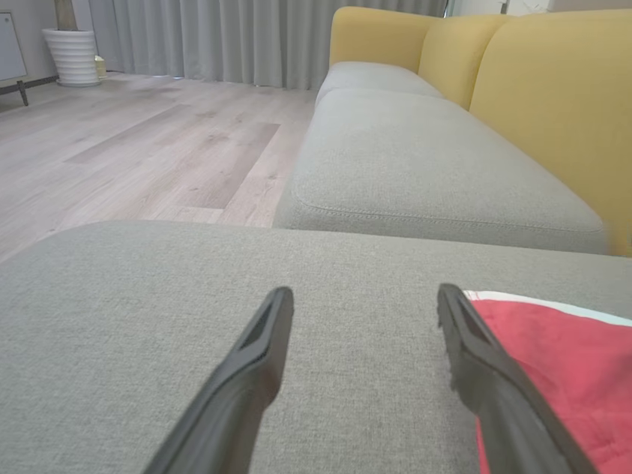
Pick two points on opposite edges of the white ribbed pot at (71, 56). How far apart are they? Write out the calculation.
Real span ≈ 28.4 cm
Endpoints: (54, 59), (95, 54)
Apparent span = √((95 - 54)² + (59 - 54)²) = 41 px
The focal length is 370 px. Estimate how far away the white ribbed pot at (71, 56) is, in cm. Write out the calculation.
Distance = focal length × real span / apparent span = 370 × 28.4 / 41 = 256.3 cm
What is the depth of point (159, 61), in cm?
325.1
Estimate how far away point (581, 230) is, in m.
0.59
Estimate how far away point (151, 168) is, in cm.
147.3
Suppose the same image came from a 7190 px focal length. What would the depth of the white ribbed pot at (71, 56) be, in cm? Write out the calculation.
Distance = focal length × real span / apparent span = 7190 × 28.4 / 41 = 4980.4 cm
